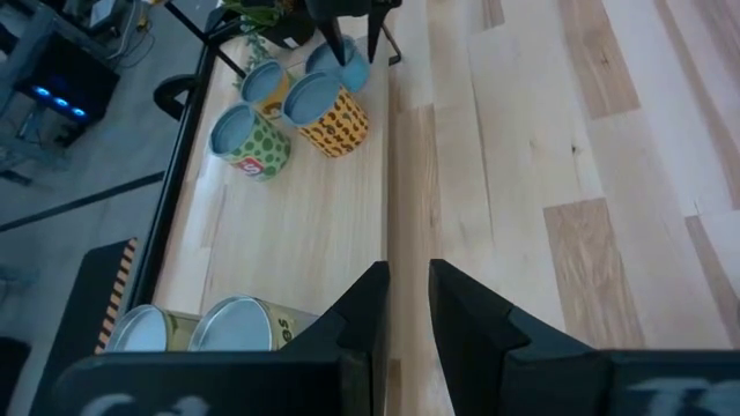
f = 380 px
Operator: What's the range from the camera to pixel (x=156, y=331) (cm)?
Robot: 25.9cm
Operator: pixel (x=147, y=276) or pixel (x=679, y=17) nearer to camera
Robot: pixel (x=679, y=17)
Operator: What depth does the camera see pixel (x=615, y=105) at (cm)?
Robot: 31.8cm
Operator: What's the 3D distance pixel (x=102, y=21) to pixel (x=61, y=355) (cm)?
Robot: 305.7cm
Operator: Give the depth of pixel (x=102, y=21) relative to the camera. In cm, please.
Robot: 345.4cm
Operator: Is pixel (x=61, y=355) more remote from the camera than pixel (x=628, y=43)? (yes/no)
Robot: yes
